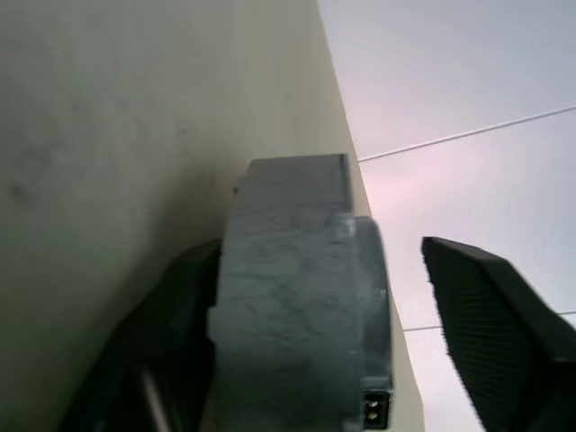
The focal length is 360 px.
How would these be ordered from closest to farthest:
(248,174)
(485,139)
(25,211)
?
(25,211) → (248,174) → (485,139)

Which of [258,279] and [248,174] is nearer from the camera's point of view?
[258,279]

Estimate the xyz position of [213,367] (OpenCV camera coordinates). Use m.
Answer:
(-0.015, 0.029, 0.069)

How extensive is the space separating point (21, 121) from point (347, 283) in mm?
67

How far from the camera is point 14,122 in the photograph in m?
0.06

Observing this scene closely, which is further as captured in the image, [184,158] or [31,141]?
[184,158]

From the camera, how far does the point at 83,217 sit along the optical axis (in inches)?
2.75

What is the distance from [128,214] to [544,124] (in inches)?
24.94

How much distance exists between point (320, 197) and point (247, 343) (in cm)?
3.6

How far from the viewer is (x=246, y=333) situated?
66 mm

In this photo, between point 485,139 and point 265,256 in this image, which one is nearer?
point 265,256

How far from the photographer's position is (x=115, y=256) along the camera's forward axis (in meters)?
0.07

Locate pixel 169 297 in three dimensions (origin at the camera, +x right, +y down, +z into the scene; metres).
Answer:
(-0.022, 0.015, 0.066)

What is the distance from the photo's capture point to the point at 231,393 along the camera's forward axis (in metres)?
0.06

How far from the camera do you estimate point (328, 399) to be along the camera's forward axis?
0.06m

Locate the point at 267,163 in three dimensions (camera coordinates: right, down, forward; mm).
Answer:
(-6, -15, 100)

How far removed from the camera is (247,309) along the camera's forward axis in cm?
6.7

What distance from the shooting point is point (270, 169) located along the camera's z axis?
3.79 inches

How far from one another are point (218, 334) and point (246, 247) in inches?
0.69

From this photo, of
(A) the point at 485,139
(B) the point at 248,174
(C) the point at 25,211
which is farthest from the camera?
(A) the point at 485,139

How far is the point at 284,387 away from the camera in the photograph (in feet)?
0.21

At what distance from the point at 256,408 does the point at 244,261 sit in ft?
0.09

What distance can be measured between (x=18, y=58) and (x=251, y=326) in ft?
0.22
